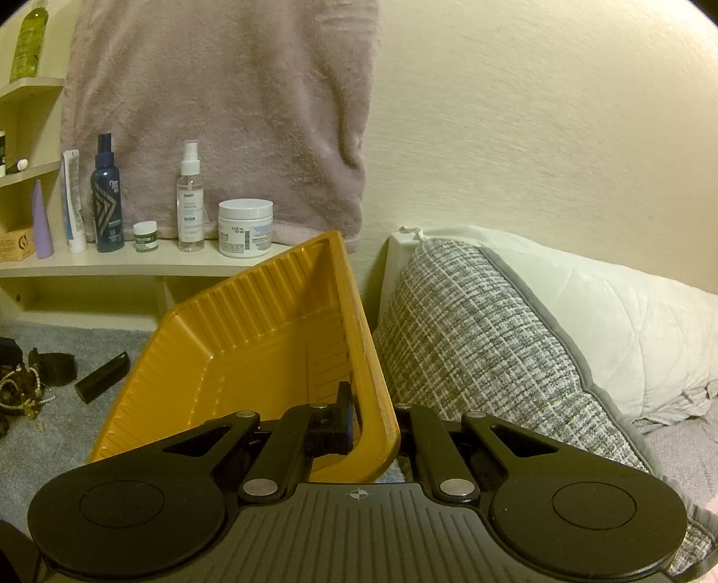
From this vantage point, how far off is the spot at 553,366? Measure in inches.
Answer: about 7.7 inches
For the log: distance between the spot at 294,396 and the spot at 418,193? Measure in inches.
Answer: about 13.0 inches
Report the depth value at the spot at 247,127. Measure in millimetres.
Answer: about 321 millimetres
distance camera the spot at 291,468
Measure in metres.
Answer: about 0.062 metres
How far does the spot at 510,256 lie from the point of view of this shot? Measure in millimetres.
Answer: about 344 millimetres
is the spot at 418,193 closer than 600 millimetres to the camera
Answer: yep
